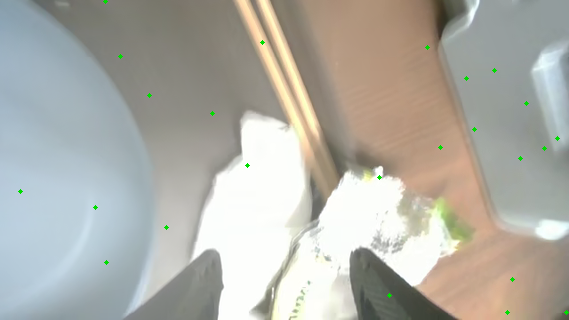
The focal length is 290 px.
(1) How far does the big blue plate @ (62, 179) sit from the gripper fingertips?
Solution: about 0.14 m
